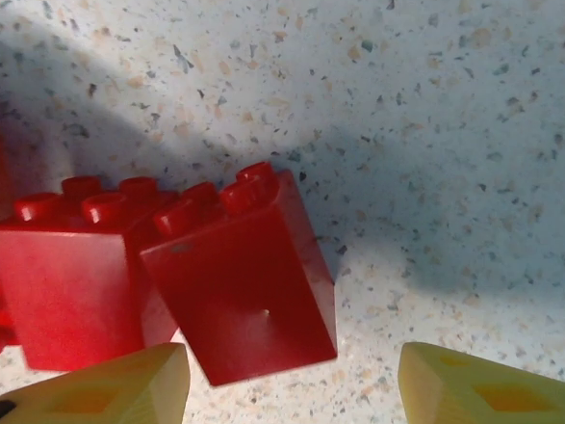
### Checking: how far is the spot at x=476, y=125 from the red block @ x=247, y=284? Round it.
Approx. 0.07 m

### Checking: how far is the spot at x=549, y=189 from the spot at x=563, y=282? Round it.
Approx. 0.03 m

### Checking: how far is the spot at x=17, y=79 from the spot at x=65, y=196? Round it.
Approx. 0.04 m

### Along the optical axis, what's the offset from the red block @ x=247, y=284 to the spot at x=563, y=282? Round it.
Approx. 0.03 m

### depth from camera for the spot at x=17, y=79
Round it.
Approx. 0.10 m

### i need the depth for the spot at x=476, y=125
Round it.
Approx. 0.09 m

